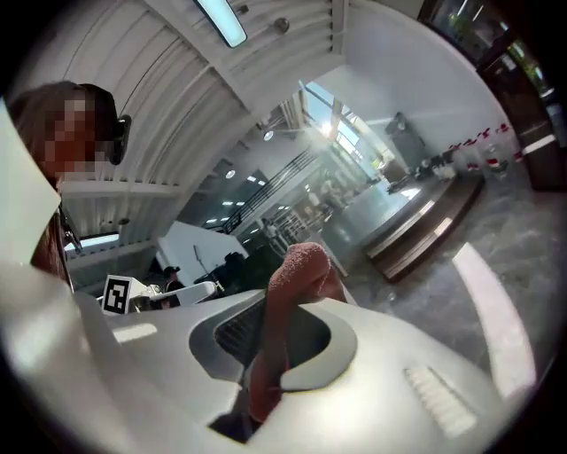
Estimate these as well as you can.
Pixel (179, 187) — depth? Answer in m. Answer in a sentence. I'd say 2.27m.
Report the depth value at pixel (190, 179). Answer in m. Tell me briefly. 2.15m or so.
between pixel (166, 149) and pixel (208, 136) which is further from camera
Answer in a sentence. The farther one is pixel (208, 136).
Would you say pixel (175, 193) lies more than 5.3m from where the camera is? No.
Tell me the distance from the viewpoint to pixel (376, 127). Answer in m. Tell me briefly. 2.24m.
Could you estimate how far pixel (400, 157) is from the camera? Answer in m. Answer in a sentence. The depth is 2.21m.
